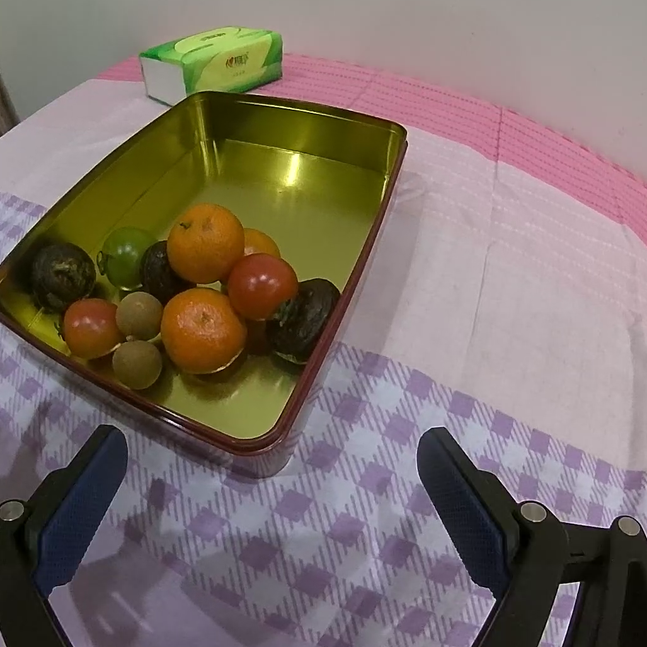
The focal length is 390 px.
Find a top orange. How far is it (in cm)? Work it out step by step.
Location: (207, 234)
Edge pixels: (178, 275), (231, 212)
Span in pixels = sqrt((231 - 178)^2 + (275 - 212)^2) = 82 px
True span: about 3.8 cm
Depth = focal length * true span / span in pixels = 390 * 3.8 / 82 = 18.1 cm
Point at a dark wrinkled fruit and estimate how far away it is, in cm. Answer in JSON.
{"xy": [64, 274], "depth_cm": 19.7}
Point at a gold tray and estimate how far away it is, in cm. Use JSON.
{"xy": [309, 174], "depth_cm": 27.9}
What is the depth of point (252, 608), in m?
0.127
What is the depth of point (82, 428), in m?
0.176
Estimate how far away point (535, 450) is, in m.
0.157
